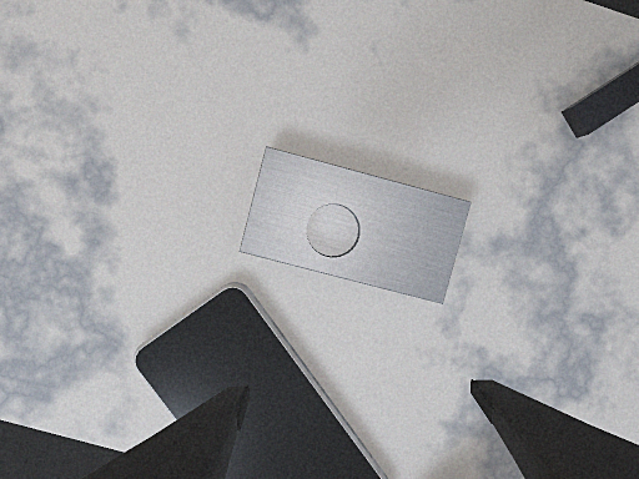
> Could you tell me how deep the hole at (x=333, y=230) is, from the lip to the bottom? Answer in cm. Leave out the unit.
0.8
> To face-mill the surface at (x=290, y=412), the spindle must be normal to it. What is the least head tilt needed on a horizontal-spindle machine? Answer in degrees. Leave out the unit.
90
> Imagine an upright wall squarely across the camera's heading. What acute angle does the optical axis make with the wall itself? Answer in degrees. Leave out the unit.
3
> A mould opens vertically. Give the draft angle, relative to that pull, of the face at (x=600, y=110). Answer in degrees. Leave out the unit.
90
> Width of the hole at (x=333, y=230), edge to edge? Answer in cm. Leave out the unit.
2.7
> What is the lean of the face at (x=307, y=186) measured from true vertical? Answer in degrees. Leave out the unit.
90
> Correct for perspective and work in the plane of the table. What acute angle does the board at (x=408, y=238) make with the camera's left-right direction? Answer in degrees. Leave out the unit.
15
